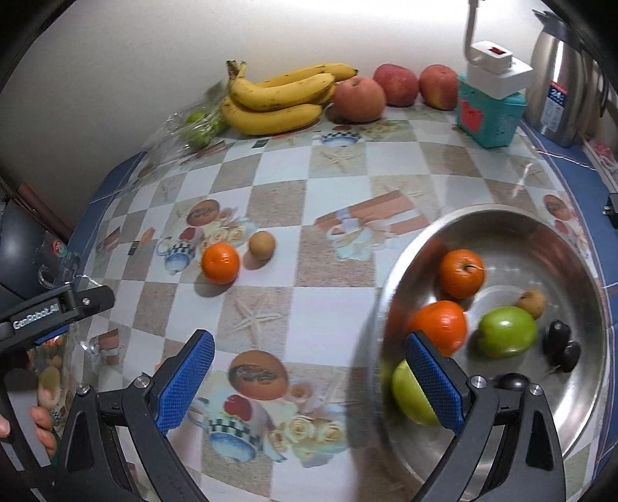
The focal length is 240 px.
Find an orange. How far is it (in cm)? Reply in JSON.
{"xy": [219, 258], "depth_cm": 19.1}
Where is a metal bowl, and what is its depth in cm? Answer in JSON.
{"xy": [494, 238], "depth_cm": 15.5}
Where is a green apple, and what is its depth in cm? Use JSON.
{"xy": [408, 394], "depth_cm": 11.0}
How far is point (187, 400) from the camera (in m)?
0.074
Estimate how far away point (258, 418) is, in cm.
15.2
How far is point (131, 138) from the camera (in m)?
0.446
